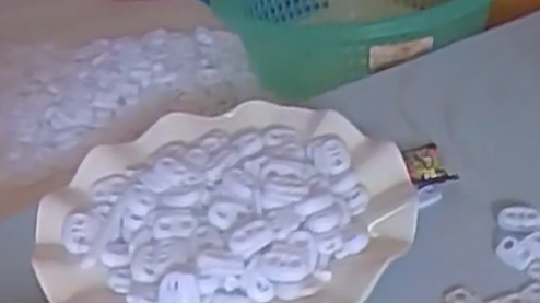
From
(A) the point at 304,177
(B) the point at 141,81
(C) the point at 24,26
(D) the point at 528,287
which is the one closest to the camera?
(D) the point at 528,287

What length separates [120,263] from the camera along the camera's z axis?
41.0 centimetres

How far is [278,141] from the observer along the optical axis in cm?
46.3

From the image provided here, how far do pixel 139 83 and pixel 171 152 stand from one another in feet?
0.79

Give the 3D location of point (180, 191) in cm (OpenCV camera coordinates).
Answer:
(-4.4, 2.0, 43.1)

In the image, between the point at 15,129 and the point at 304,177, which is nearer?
the point at 304,177

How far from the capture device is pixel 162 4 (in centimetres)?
95.1

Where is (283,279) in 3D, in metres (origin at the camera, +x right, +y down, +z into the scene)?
(0.006, 0.056, 0.377)

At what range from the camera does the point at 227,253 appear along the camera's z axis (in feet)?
1.27

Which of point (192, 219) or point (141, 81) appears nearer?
point (192, 219)

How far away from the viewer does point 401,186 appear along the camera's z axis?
1.390 feet

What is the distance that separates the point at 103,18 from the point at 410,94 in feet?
1.83

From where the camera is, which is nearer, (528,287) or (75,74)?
(528,287)

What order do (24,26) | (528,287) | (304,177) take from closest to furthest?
1. (528,287)
2. (304,177)
3. (24,26)

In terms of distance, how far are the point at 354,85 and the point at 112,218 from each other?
19.2 cm

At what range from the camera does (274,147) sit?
0.46 meters

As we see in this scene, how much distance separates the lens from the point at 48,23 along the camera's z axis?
3.407 ft

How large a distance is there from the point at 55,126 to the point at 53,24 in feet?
1.13

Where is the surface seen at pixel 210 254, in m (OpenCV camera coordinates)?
(-0.026, 0.046, 0.387)

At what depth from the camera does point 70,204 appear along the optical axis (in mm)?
440

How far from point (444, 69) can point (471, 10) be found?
2.68 inches

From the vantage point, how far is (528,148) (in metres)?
0.49

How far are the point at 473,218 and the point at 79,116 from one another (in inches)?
14.93
